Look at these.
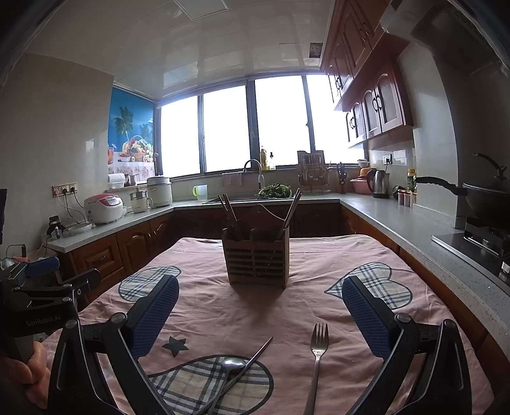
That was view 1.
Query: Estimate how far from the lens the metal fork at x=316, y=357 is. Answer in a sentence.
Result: By my estimate, the metal fork at x=316, y=357 is 223 mm from the camera.
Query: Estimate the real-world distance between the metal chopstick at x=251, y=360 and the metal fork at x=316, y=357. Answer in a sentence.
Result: The distance of the metal chopstick at x=251, y=360 from the metal fork at x=316, y=357 is about 95 mm.
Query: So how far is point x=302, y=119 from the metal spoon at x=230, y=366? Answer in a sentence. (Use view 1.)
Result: A straight line from point x=302, y=119 to the metal spoon at x=230, y=366 would be 2312 mm long.
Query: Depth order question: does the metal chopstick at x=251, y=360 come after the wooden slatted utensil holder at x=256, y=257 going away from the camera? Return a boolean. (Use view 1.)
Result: False
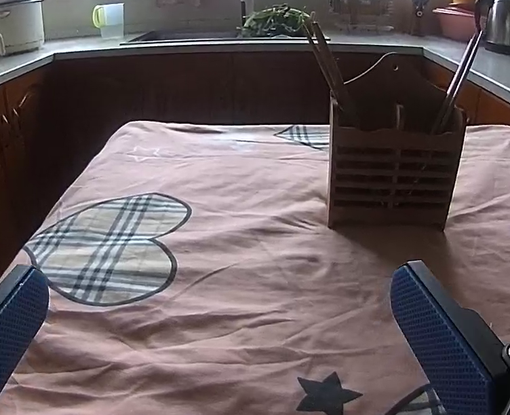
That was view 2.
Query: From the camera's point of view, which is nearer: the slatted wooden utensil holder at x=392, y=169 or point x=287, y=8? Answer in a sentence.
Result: From the camera's viewpoint, the closer of the slatted wooden utensil holder at x=392, y=169 and point x=287, y=8 is the slatted wooden utensil holder at x=392, y=169.
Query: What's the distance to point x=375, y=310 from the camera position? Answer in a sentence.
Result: By my estimate, point x=375, y=310 is 346 mm from the camera.
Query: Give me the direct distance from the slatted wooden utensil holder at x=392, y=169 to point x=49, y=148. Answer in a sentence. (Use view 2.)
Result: The distance separating the slatted wooden utensil holder at x=392, y=169 and point x=49, y=148 is roughly 1429 mm.
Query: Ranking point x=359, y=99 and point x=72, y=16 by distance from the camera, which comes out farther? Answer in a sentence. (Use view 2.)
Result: Ranking point x=359, y=99 and point x=72, y=16 by depth, the farther comes out as point x=72, y=16.
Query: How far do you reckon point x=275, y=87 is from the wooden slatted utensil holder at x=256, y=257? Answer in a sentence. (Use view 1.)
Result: The straight-line distance between point x=275, y=87 and the wooden slatted utensil holder at x=256, y=257 is 2285 mm.
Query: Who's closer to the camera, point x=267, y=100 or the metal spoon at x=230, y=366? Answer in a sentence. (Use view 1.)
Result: Between point x=267, y=100 and the metal spoon at x=230, y=366, the one closer to the camera is the metal spoon at x=230, y=366.
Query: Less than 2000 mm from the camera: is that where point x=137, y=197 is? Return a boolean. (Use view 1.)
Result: True
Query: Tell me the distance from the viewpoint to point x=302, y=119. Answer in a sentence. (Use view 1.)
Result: Seen from the camera, point x=302, y=119 lies at a depth of 2022 mm.
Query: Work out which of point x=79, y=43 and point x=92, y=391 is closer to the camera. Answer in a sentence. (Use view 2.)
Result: In the depth comparison of point x=79, y=43 and point x=92, y=391, the closer one is point x=92, y=391.
